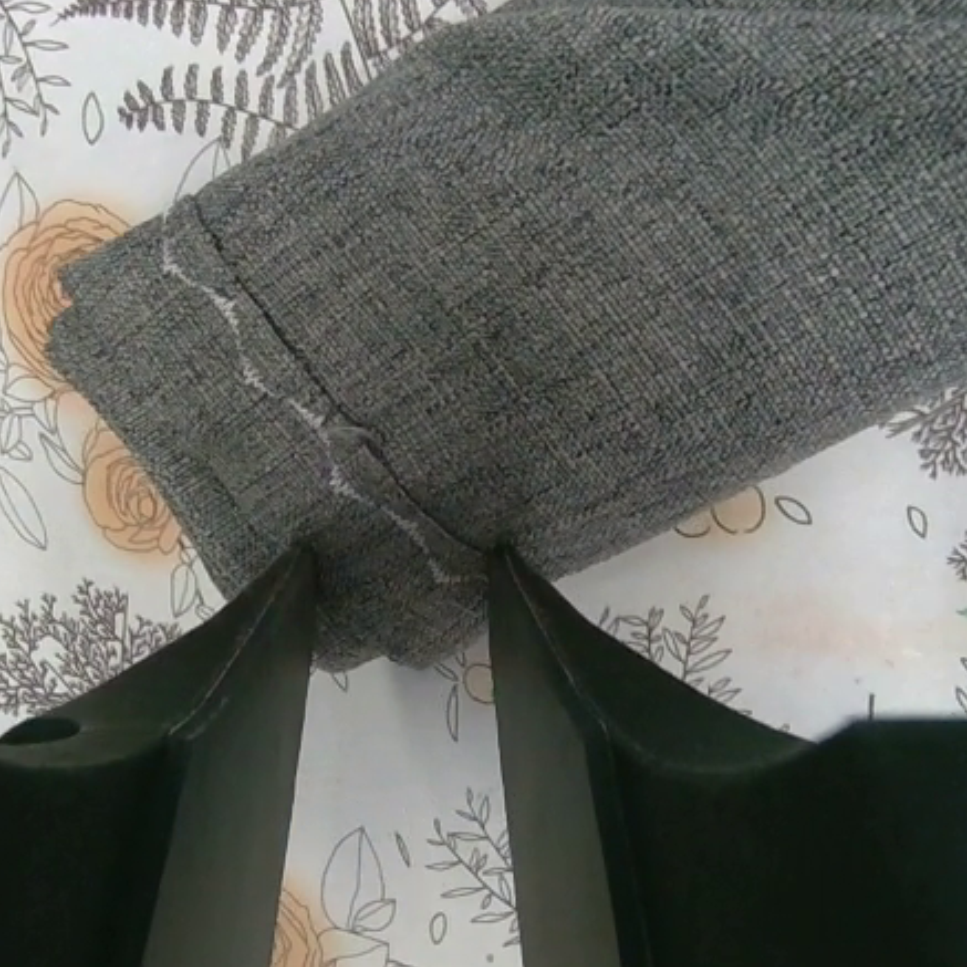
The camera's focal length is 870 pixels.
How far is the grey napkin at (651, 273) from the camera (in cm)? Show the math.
Actual size ~ 7.9 cm
Endpoints: (513, 6), (759, 479)
Size in the image = sqrt((759 - 513)**2 + (479 - 6)**2) = 533 px
Depth = focal length * actual size / size in the image = 870 * 7.9 / 533 = 12.9 cm
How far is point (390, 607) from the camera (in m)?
0.149
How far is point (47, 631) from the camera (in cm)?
19.5
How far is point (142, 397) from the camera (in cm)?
14.7
